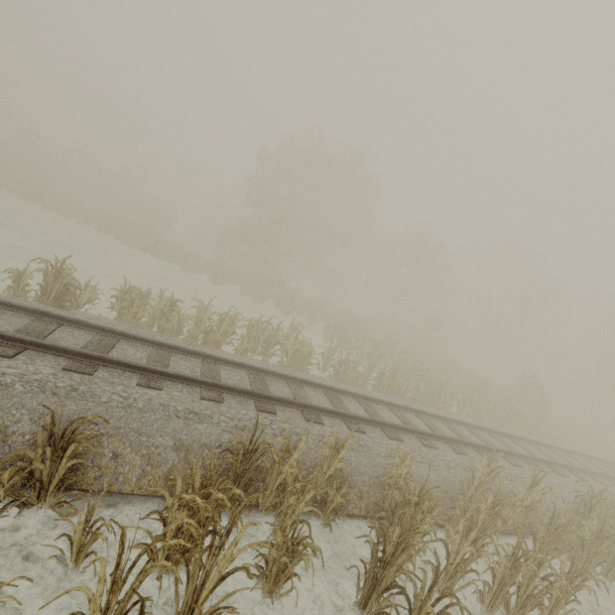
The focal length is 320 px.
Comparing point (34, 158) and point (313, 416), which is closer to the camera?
point (313, 416)

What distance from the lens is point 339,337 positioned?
19.9 m

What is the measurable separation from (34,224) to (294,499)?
90.3 ft

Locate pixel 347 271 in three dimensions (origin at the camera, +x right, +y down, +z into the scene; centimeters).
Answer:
(435, -385, 3394)

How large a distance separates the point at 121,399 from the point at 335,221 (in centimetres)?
2677

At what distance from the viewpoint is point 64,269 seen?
929cm

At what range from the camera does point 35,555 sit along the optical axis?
381cm

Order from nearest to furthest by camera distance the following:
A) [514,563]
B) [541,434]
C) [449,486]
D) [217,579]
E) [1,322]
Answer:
[217,579], [514,563], [1,322], [449,486], [541,434]

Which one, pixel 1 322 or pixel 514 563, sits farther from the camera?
pixel 1 322

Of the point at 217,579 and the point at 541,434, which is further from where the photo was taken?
the point at 541,434

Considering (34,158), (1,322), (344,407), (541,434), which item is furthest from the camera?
(34,158)

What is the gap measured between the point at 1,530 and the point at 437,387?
1430 centimetres

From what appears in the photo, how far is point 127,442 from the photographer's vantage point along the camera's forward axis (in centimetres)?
488

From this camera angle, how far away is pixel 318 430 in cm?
720

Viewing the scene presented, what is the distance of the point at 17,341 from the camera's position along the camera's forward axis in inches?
226

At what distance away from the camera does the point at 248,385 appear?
800cm

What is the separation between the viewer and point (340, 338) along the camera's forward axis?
20.0 metres

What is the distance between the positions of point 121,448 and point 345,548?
4143 mm

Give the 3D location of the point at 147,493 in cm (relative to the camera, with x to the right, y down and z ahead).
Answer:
(-237, 276, 469)

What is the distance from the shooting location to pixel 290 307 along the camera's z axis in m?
22.6

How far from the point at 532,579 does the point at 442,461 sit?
3.30 m

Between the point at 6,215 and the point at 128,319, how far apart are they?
20.8 meters
